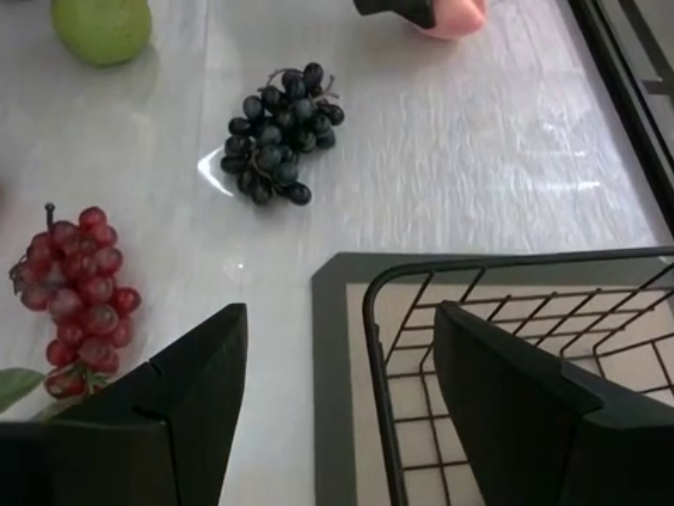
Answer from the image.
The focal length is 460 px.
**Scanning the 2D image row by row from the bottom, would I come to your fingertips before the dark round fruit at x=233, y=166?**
yep

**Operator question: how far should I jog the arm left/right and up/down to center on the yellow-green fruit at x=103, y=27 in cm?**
18.1 centimeters to the left / 9.8 centimeters up

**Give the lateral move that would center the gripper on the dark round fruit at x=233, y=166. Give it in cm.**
6.8 centimeters to the left

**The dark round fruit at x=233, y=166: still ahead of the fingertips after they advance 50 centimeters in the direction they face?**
nope

